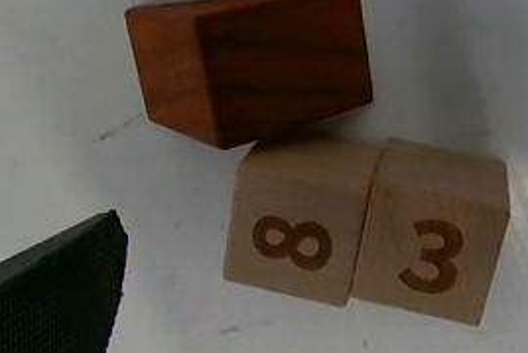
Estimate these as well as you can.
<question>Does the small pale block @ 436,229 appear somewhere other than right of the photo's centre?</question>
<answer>no</answer>
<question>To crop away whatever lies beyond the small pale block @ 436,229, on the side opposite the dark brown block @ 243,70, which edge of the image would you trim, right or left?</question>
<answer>right</answer>
